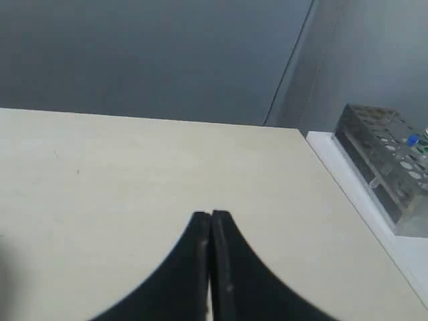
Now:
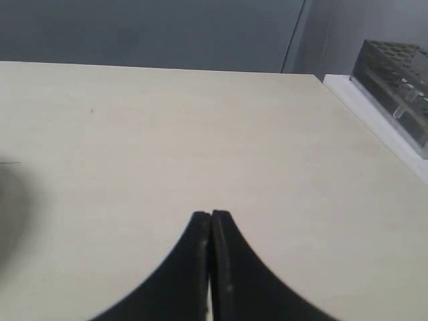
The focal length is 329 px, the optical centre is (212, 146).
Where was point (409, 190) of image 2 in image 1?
[379, 272]
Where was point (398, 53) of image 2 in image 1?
[377, 120]
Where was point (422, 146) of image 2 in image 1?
[395, 222]
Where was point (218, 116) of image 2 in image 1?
[202, 179]
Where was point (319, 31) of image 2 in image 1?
[305, 84]
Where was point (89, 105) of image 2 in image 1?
[75, 164]
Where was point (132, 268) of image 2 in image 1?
out of view
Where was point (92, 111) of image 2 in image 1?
[78, 170]
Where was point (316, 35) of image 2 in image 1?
[302, 87]
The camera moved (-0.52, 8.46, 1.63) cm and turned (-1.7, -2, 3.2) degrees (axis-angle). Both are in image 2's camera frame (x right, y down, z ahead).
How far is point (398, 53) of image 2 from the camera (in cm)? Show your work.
Match in image 1: (377, 120)
Lens distortion: small
Corrected for the turn = (377, 120) rotated by (1.7, 2, -3.2) degrees = (390, 100)
Shift in y = 100 - 53 = 47 px
Pixels from centre = 100 - 146 = -46 px
Depth = (focal length × move down - pixels from centre × move ahead) / shift = (329 × 8.46 - (-46) × 1.63) / 47 = (2783.34 - (-74.98)) / 47 = 2858.32 / 47 = 60.8 cm
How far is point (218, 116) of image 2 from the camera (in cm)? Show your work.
Match in image 1: (202, 179)
Lens distortion: small
Corrected for the turn = (202, 179) rotated by (1.7, 2, -3.2) degrees = (215, 169)
Shift in y = 169 - 116 = 53 px
Pixels from centre = 169 - 146 = 23 px
Depth = (focal length × move down - pixels from centre × move ahead) / shift = (329 × 8.46 - 23 × 1.63) / 53 = (2783.34 - 37.49) / 53 = 2745.85 / 53 = 51.8 cm
